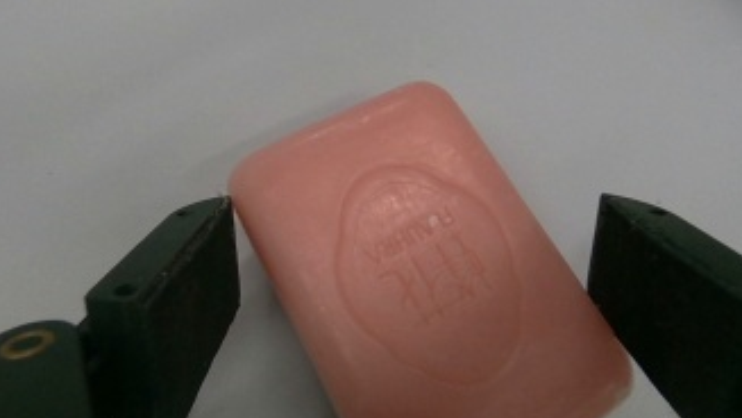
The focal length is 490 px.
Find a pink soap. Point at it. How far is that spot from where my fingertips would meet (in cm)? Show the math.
Where the fingertips would meet: pixel (405, 230), depth ≈ 11.4 cm
Pink soap: pixel (468, 355), depth ≈ 9.3 cm
Forward = object depth - fingertip depth = 9.3 - 11.4 = -2.1 cm
Right of the fingertips ≈ 1.0 cm
Down from the fingertips ≈ 2.2 cm
Distance = √(forward² + right² + down²) = √((-2.1)² + 1.0² + 2.2²) = 3.2 cm
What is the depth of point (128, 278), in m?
0.068
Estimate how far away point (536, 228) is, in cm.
10.3
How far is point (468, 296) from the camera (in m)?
0.096
